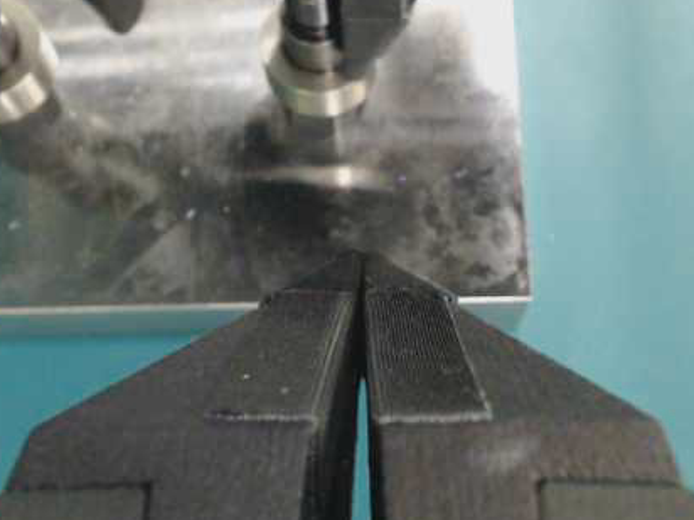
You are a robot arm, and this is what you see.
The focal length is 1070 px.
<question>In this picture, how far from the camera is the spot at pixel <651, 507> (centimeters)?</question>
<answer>~7.7 cm</answer>
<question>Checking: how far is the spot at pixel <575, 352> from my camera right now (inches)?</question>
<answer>~9.7 in</answer>
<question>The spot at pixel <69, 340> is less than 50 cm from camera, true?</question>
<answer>yep</answer>
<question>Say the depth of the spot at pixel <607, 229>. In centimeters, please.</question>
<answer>~25.5 cm</answer>
